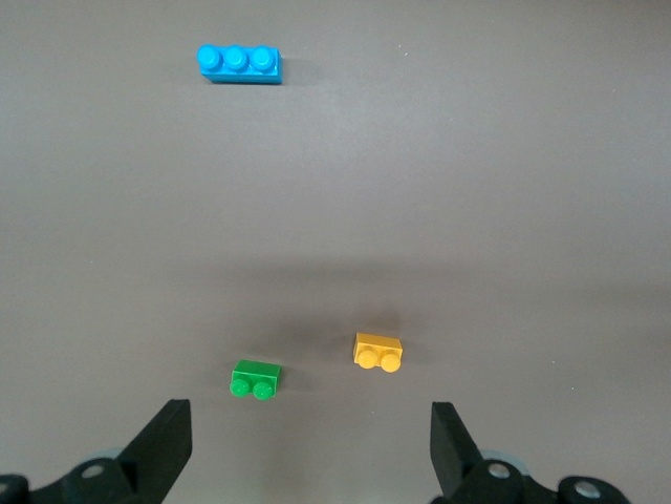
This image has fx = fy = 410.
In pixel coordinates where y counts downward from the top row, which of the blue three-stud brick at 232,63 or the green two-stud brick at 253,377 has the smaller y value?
The blue three-stud brick
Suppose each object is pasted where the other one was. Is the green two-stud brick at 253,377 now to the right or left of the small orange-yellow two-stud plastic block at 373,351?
Right
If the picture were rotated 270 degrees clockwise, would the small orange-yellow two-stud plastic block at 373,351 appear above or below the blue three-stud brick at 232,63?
Above
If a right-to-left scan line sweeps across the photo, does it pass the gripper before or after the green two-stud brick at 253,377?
Before
